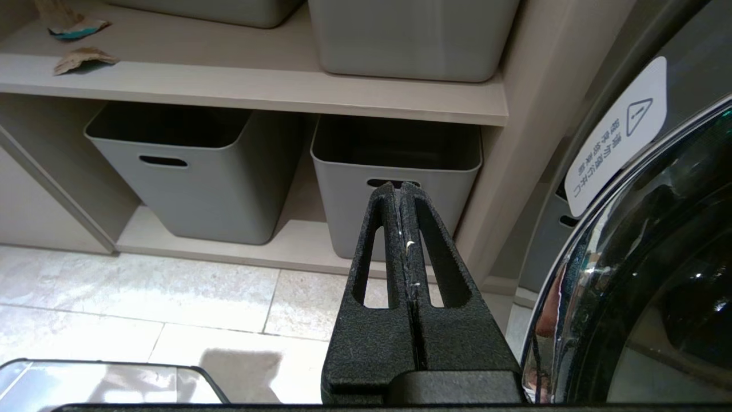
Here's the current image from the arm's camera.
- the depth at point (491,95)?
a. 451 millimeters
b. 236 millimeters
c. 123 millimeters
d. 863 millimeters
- a
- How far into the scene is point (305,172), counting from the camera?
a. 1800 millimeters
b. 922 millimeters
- b
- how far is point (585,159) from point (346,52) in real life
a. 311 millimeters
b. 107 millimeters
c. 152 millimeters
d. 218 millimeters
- a
